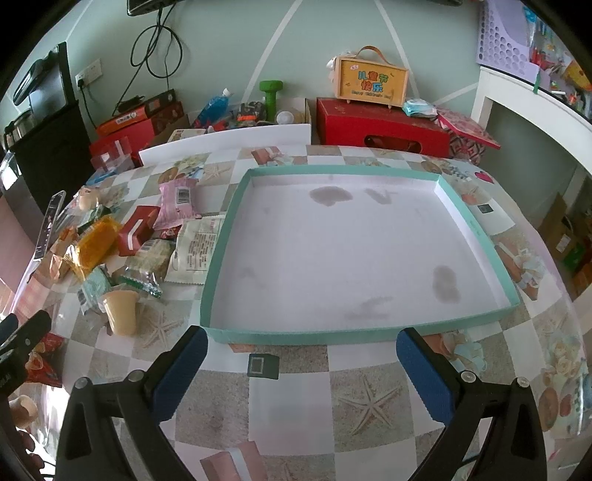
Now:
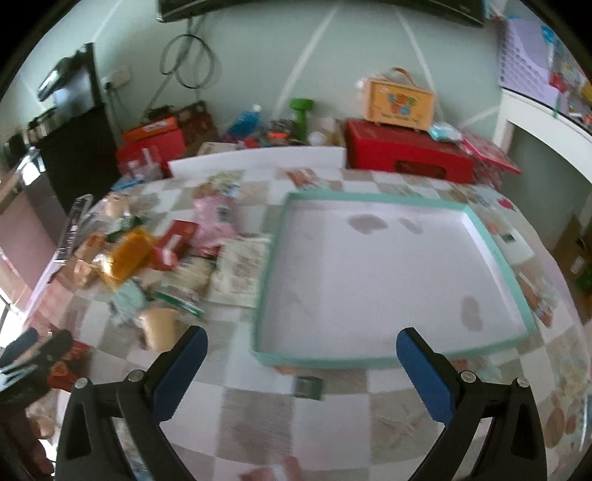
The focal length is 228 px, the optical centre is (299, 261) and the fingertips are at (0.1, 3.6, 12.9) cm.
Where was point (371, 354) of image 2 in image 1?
[332, 328]
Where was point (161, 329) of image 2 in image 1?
[121, 311]
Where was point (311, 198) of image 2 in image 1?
[271, 173]
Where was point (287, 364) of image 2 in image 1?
[241, 341]
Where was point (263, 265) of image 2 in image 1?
[217, 240]
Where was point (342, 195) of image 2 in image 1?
[304, 168]
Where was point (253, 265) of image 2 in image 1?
[208, 241]
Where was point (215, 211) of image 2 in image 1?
[176, 193]
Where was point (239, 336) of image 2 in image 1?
[193, 313]
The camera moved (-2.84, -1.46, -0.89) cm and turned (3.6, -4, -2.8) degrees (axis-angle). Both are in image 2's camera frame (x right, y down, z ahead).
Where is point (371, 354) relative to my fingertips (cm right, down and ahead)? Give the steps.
In image 1: (332, 328)
Lens distortion: too large to triangulate
Depth by eye ≈ 18.2 cm
Right of the camera ≈ 6.3 cm
Down from the camera ≈ 8.2 cm
From the fingertips = (right, down, depth) - fingertips = (6.3, 8.2, 18.2) - (0.1, 3.6, 12.9) = (6.2, 4.6, 5.3) cm
Would the fingertips close on that exact spot? no
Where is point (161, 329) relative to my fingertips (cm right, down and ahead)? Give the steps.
In image 1: (121, 311)
Lens distortion: too large to triangulate
Depth by eye ≈ 17.8 cm
Right of the camera ≈ -12.9 cm
Down from the camera ≈ 6.4 cm
From the fingertips = (right, down, depth) - fingertips = (-12.9, 6.4, 17.8) - (0.1, 3.6, 12.9) = (-13.0, 2.8, 4.9) cm
Would the fingertips close on that exact spot? no
